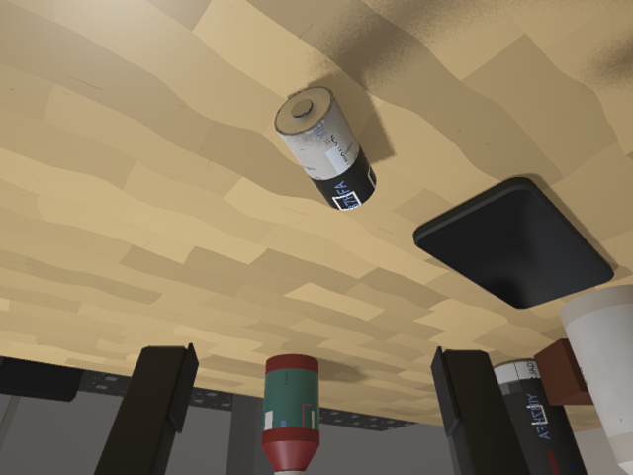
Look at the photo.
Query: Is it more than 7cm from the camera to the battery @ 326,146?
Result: Yep
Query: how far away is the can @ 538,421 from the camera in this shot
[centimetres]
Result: About 40.5cm
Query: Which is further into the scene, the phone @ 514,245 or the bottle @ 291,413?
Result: The bottle
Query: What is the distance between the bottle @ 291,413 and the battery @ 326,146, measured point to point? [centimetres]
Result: About 30.7cm
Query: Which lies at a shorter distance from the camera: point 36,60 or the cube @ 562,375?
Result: Point 36,60
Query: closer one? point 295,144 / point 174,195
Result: Point 295,144
